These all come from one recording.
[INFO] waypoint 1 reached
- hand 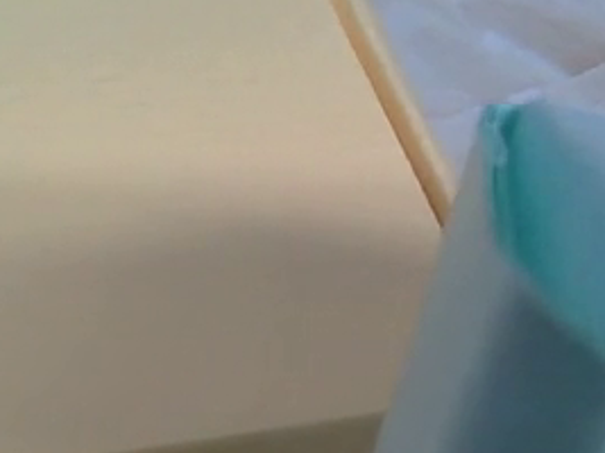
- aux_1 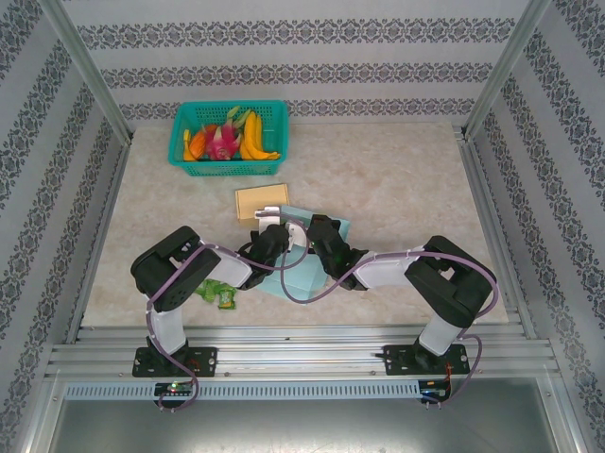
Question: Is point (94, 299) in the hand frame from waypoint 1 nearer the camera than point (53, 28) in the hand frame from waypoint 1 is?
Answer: Yes

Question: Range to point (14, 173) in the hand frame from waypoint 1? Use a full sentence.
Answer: The distance from the camera to point (14, 173) in the hand frame from waypoint 1 is 5.0 inches.

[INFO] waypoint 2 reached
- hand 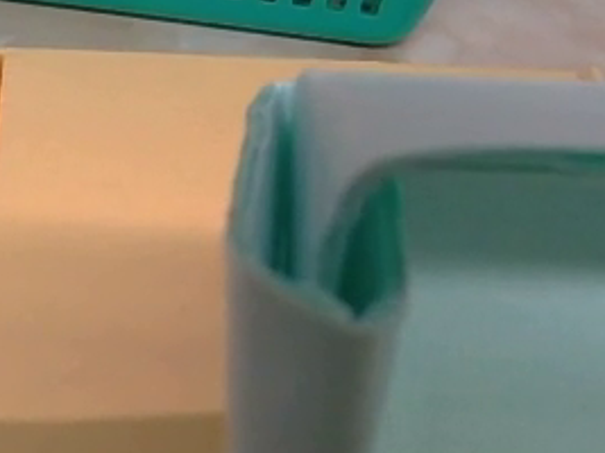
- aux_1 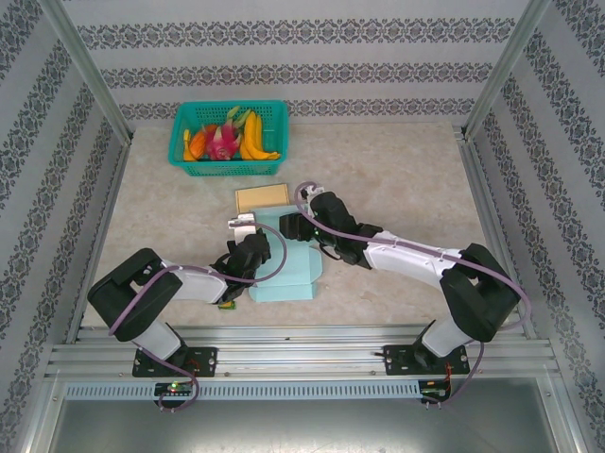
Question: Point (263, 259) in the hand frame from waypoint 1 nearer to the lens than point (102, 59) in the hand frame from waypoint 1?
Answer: Yes

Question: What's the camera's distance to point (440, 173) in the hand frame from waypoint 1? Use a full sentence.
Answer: Seen from the camera, point (440, 173) in the hand frame from waypoint 1 lies at a depth of 5.3 inches.

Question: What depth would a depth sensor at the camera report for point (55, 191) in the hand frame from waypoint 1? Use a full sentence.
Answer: The range from the camera to point (55, 191) in the hand frame from waypoint 1 is 4.9 inches.

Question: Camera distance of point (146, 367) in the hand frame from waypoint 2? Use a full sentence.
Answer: Point (146, 367) in the hand frame from waypoint 2 has a depth from the camera of 5.7 inches.

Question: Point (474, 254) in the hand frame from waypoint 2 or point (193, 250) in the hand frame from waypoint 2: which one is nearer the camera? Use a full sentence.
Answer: Of point (474, 254) in the hand frame from waypoint 2 and point (193, 250) in the hand frame from waypoint 2, the camera is closer to point (474, 254) in the hand frame from waypoint 2.

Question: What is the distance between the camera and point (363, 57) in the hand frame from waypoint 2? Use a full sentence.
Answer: The camera's distance to point (363, 57) in the hand frame from waypoint 2 comes out to 11.8 inches.

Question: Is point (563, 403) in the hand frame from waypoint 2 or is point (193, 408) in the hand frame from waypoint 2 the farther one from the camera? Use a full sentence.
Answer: Given point (563, 403) in the hand frame from waypoint 2 and point (193, 408) in the hand frame from waypoint 2, the farther one from the lens is point (193, 408) in the hand frame from waypoint 2.

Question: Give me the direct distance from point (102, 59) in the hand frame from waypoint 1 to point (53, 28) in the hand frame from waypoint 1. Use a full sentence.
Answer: Point (102, 59) in the hand frame from waypoint 1 and point (53, 28) in the hand frame from waypoint 1 are 0.5 inches apart.

